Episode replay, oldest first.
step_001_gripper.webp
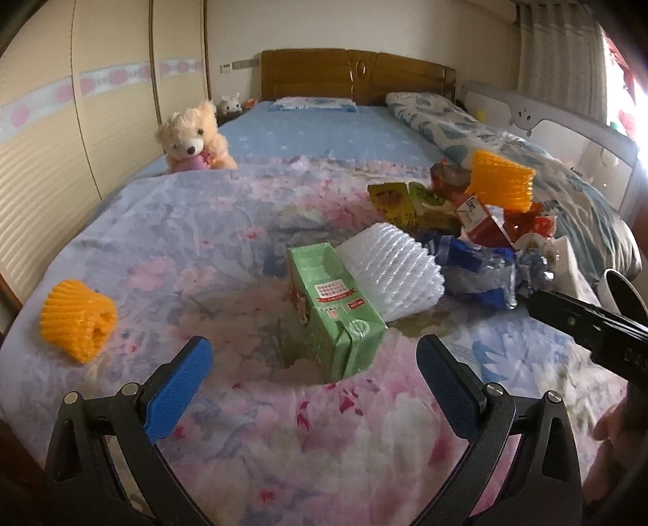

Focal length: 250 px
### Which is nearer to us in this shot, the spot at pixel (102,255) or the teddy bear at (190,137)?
the spot at pixel (102,255)

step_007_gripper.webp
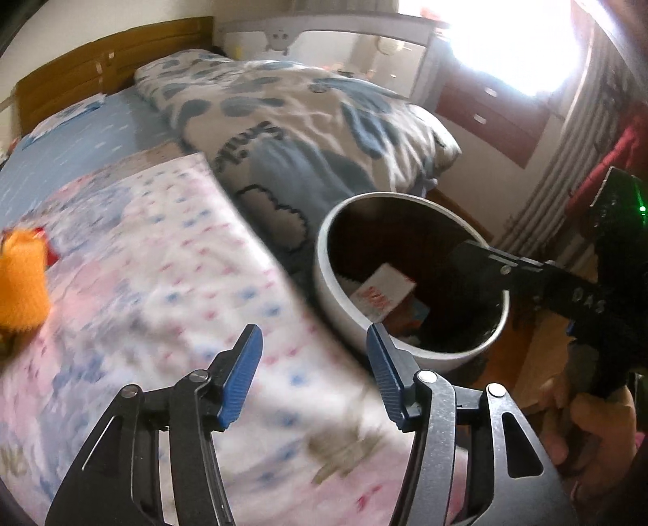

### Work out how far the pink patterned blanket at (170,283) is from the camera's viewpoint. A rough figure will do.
roughly 178mm

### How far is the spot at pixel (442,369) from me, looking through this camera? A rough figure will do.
roughly 162mm

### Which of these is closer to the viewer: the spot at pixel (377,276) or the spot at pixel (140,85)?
the spot at pixel (377,276)

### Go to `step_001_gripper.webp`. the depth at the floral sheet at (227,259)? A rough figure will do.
roughly 239mm

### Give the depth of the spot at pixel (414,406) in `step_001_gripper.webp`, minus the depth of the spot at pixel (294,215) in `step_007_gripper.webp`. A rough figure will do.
-221mm

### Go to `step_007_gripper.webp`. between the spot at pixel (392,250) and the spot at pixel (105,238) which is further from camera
the spot at pixel (392,250)

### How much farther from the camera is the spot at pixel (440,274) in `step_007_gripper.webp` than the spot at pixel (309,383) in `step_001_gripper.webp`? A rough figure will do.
147mm

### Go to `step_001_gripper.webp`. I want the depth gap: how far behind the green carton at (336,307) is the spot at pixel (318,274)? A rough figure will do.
roughly 21mm

